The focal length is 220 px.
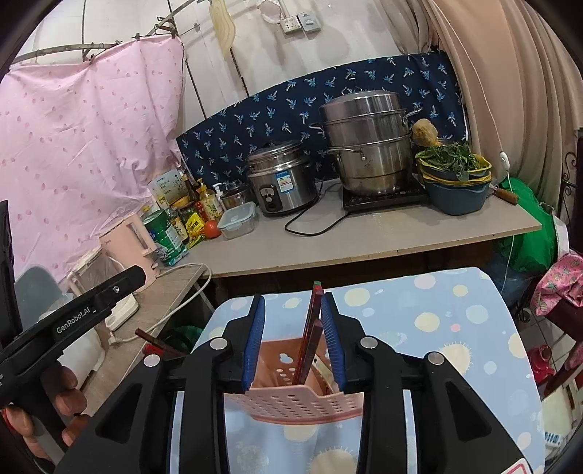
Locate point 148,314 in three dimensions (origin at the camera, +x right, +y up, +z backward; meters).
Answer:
(-0.406, -0.194, -0.520)

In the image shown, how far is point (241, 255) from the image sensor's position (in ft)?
2.33

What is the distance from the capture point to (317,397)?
203 mm

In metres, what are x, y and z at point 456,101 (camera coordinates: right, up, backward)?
(0.673, 0.593, -0.604)

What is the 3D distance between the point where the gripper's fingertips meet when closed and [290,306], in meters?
0.39

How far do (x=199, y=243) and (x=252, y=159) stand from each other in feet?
1.37

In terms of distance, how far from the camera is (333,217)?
28.84 inches

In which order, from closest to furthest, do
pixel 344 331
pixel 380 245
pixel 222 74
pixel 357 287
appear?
pixel 344 331
pixel 357 287
pixel 380 245
pixel 222 74

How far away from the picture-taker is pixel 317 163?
1.02 meters

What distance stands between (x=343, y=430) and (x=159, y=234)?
32.59 inches

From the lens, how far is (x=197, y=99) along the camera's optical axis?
1.00 meters

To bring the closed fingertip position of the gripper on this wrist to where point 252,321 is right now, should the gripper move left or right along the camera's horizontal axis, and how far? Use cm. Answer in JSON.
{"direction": "left", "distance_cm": 1.9}

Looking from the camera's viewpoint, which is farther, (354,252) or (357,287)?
(354,252)

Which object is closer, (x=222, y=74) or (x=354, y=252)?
(x=354, y=252)

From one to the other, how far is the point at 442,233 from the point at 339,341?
0.54 metres

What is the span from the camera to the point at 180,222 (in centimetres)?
93.4

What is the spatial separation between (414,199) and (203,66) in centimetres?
124.8

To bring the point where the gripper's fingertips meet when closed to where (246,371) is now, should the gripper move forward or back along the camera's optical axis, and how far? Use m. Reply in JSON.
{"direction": "back", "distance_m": 0.058}

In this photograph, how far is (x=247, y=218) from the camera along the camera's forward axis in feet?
2.63

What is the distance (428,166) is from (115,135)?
122.6 cm

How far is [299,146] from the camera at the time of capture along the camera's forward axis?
0.79 metres

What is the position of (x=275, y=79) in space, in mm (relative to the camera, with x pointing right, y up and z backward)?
(-87, 822, -899)

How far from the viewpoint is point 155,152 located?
0.92 metres

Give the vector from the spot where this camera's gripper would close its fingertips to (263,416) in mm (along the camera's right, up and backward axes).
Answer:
(-45, -224, -139)

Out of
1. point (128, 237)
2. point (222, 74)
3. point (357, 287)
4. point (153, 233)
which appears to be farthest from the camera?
point (222, 74)

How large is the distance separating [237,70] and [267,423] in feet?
4.48

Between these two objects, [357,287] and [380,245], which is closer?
[357,287]
